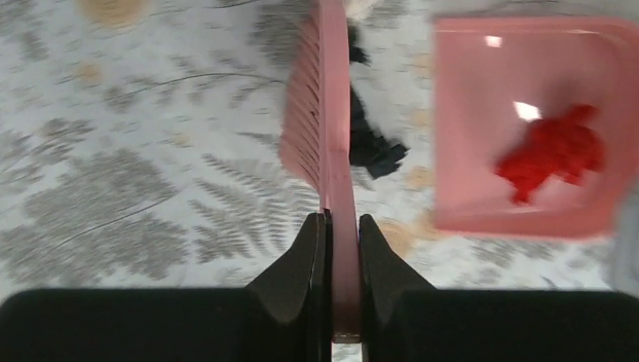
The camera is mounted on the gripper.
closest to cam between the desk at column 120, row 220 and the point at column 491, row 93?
the point at column 491, row 93
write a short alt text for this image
a gripper holds a pink object above a leaf-patterned surface beside a pink container.
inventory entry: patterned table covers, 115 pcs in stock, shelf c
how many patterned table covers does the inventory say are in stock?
115 pcs
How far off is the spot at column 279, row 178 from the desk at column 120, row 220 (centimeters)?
around 12.1 centimeters
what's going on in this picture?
a black gripper is holding a long pink object over a pale surface with a leafy pattern, with a pink container holding something red and crumpled off to the right.
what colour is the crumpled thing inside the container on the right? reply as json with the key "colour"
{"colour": "red"}
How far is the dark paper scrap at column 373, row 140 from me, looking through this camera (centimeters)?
around 28.5 centimeters
